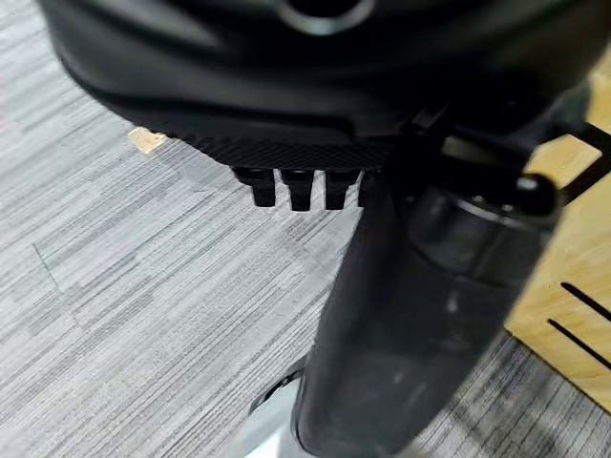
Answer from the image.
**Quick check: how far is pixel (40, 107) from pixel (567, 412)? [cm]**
I get 174.2 centimeters.

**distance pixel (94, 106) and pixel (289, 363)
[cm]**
Looks like 110.5 centimeters.

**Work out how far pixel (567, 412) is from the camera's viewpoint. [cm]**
It's 53.9 centimeters away.

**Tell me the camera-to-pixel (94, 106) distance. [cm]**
Its depth is about 101.1 centimeters.

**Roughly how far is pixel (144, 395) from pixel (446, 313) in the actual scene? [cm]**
72.5 centimeters or so.

